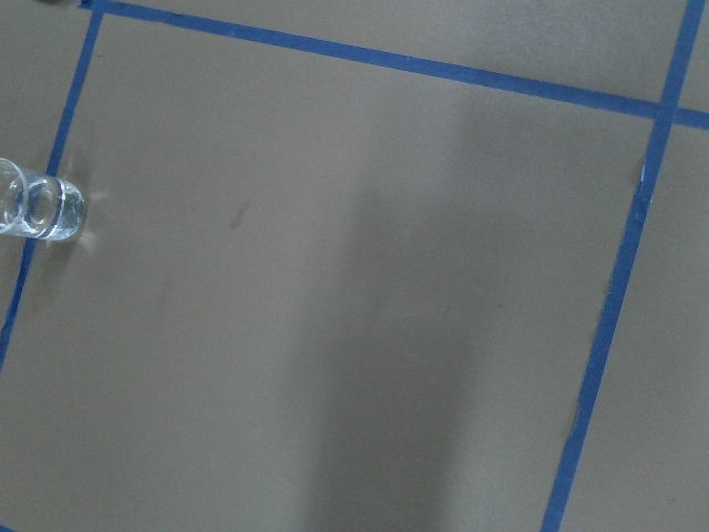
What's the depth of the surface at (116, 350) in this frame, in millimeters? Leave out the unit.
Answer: 370
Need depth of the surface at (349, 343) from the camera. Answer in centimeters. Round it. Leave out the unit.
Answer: 34
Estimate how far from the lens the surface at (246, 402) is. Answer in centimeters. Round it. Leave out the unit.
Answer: 35
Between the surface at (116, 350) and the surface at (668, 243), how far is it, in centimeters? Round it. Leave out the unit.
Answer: 37
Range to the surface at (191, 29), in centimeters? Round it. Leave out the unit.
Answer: 37
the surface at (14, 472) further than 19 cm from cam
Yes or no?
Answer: Yes.
